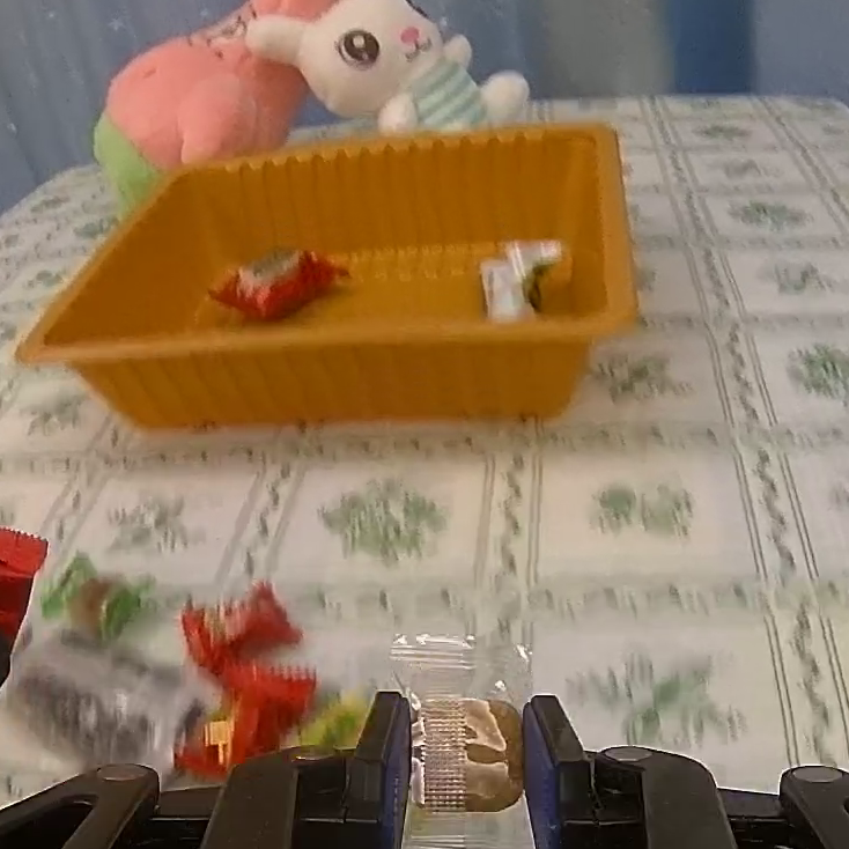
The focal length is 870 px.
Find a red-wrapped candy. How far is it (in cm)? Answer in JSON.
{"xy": [271, 285], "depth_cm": 44.0}
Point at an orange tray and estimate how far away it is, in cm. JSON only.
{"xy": [399, 342], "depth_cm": 32.5}
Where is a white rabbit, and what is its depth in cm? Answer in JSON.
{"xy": [374, 56], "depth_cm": 53.3}
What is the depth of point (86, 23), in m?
0.895
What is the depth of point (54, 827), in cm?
7.8
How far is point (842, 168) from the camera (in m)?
0.548
